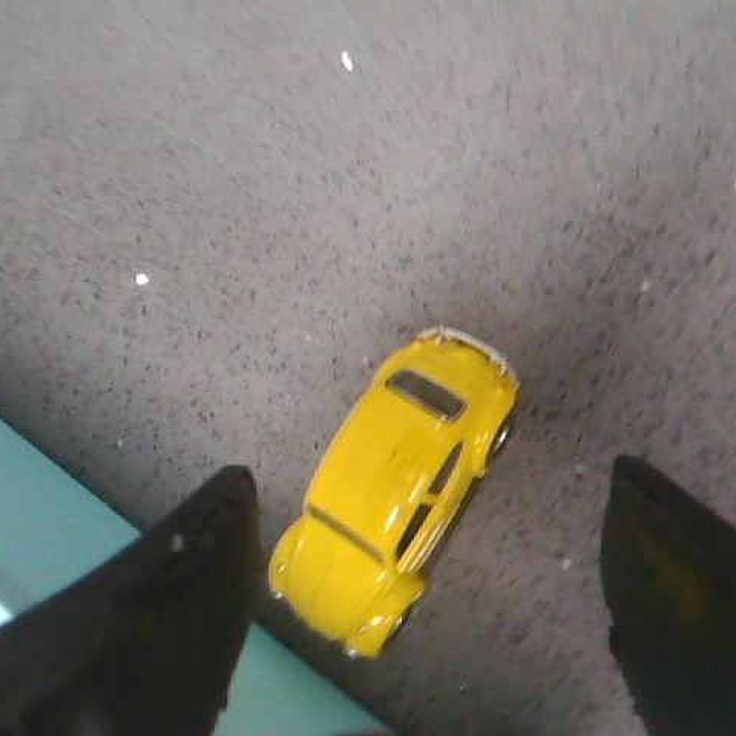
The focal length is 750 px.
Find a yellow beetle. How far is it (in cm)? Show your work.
Position in the image: (425, 433)
Edge pixels: (315, 628), (476, 339)
Size in pixels = √((476 - 315)² + (628 - 339)²) = 331 px
Actual size ≈ 10.7 cm
Depth = focal length · actual size / size in pixels = 750 · 10.7 / 331 = 24.2 cm
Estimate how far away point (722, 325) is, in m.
0.248
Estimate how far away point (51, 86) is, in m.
0.360
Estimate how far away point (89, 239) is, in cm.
33.1
